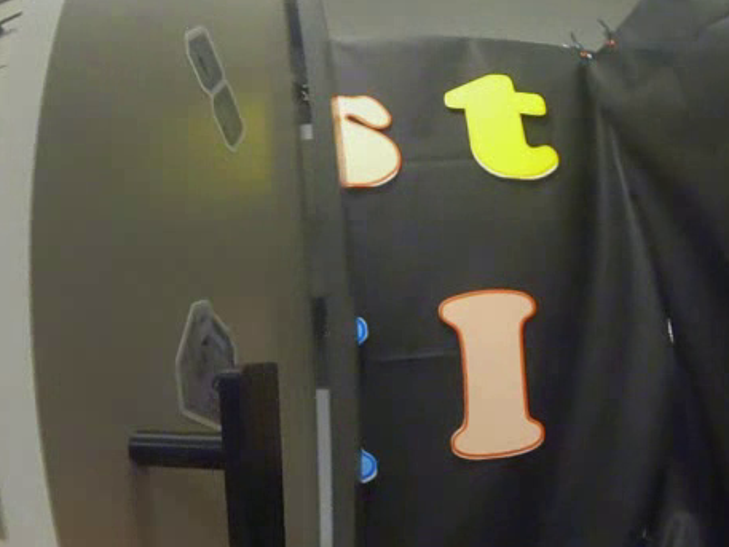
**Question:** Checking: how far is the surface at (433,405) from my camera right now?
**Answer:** ~53.4cm

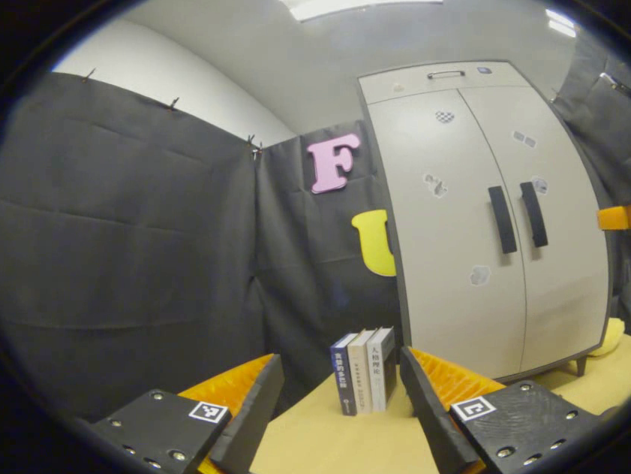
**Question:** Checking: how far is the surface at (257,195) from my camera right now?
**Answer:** ~133.2cm

